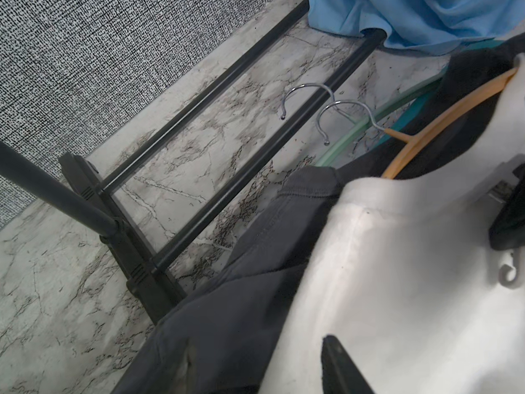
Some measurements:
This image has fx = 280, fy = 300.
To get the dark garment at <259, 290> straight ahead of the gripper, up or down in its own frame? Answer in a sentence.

To aim directly at the dark garment at <259, 290>, the end effector must shift, in its own frame, down.

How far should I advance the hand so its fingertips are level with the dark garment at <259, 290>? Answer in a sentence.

Projected onto the approach axis, the distance from the fingertips to the dark garment at <259, 290> comes to 5.9 centimetres.

